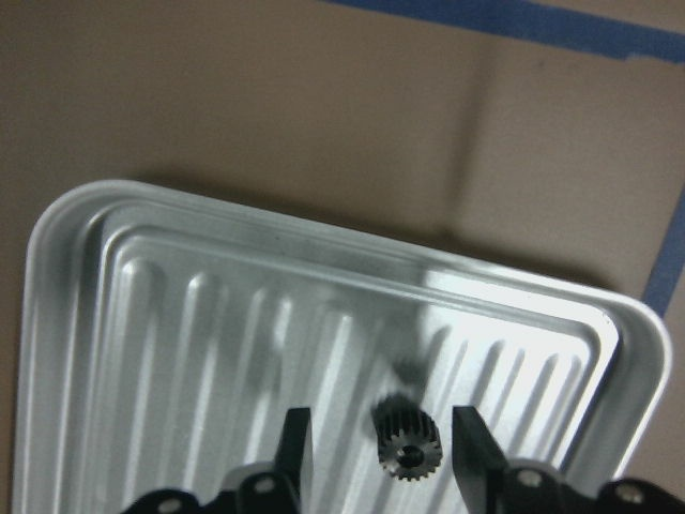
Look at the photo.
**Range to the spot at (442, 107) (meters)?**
Somewhere near 0.141 meters.

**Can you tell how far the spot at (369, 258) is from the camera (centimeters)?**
15.0 centimeters.

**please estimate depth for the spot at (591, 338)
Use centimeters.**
Approximately 16.2 centimeters.

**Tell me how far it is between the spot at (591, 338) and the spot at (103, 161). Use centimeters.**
16.0 centimeters or so.

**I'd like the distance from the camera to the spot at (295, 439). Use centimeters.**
Depth: 13.5 centimeters.

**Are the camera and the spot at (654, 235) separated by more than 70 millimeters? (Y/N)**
Y

